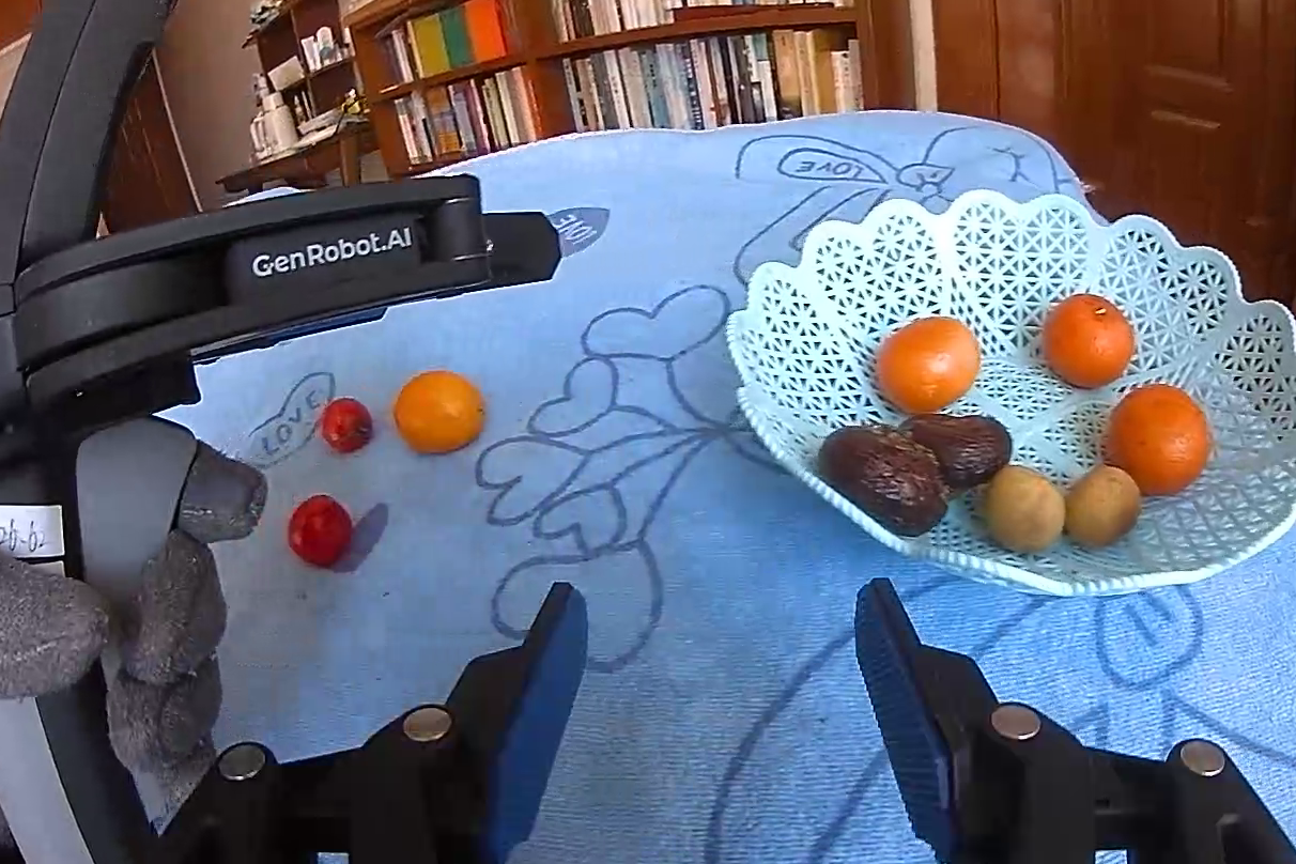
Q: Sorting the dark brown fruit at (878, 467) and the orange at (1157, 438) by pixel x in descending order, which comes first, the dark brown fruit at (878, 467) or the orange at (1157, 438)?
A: the orange
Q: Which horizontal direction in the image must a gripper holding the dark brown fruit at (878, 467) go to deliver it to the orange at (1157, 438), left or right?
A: right
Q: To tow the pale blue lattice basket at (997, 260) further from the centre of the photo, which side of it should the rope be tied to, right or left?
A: right
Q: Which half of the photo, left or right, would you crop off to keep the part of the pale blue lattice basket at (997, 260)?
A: left
